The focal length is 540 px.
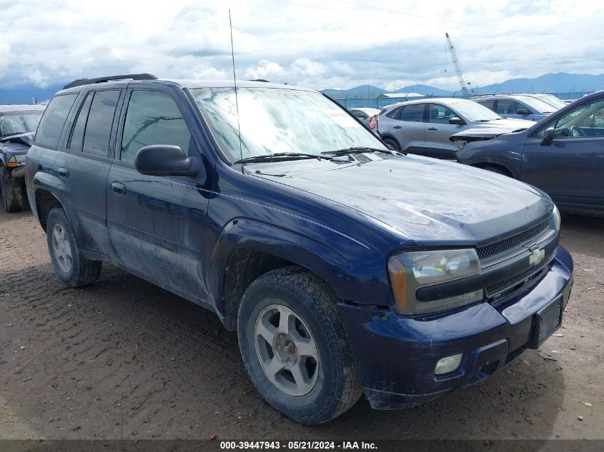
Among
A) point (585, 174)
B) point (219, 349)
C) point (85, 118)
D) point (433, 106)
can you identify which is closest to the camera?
point (219, 349)

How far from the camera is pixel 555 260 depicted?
3.23 metres

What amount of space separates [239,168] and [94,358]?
5.58ft

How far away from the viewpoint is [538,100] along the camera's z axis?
13.6 metres

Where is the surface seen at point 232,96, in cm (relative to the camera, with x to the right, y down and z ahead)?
(-48, -89, 369)

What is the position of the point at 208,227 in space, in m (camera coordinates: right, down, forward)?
(-0.54, 0.01, 3.11)

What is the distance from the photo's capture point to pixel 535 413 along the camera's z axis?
2879 mm

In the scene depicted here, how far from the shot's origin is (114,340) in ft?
12.8

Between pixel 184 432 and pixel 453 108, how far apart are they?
1007 cm

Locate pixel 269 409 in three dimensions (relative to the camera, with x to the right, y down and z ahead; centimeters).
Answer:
(-18, 102, 299)

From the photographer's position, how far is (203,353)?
366 cm

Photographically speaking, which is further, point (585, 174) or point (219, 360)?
point (585, 174)

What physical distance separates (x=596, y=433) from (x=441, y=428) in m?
0.76

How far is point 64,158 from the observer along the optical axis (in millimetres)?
4594

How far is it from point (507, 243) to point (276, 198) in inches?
47.0

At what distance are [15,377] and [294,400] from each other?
6.27ft

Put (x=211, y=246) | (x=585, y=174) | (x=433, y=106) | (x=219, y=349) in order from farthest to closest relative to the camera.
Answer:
(x=433, y=106)
(x=585, y=174)
(x=219, y=349)
(x=211, y=246)

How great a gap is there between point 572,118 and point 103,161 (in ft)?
17.5

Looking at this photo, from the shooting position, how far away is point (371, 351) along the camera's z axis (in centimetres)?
236

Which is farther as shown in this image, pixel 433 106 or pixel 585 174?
pixel 433 106

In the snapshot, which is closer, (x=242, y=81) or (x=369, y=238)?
(x=369, y=238)

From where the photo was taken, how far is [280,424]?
286 cm

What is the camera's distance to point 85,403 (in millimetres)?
3115
